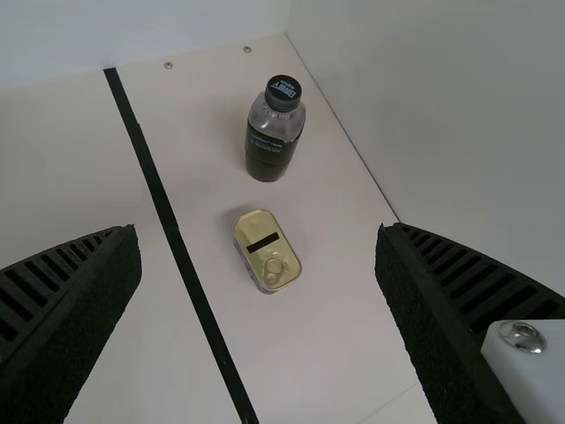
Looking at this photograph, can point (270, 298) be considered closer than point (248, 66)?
Yes

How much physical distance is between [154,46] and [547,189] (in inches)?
22.11

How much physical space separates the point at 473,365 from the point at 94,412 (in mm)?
430

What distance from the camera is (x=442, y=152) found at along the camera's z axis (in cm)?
41.7

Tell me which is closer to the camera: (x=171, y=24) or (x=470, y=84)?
(x=470, y=84)

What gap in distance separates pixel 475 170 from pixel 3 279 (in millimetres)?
418

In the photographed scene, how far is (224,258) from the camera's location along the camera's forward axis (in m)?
0.458

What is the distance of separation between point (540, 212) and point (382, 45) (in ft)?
0.885

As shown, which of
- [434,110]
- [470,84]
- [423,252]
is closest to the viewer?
[423,252]

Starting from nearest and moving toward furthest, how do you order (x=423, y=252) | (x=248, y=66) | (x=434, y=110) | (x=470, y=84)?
1. (x=423, y=252)
2. (x=470, y=84)
3. (x=434, y=110)
4. (x=248, y=66)

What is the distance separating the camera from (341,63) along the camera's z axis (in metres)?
0.529

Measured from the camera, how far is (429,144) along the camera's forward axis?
431 mm

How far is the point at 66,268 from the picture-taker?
0.288 ft

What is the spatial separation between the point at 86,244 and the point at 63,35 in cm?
51.1

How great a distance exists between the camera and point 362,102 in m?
0.518

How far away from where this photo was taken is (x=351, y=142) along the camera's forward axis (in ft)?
1.873

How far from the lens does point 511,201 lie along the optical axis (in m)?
0.358

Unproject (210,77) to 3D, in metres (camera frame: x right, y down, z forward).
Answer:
(-0.120, -0.222, 0.572)

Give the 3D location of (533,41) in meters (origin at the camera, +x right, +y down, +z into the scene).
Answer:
(0.212, -0.144, 0.291)

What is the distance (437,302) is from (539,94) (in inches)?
12.53

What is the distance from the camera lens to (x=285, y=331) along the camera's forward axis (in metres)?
0.435

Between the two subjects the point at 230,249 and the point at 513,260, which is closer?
the point at 513,260

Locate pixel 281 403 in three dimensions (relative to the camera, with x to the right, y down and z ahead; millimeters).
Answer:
(-2, 224, 402)
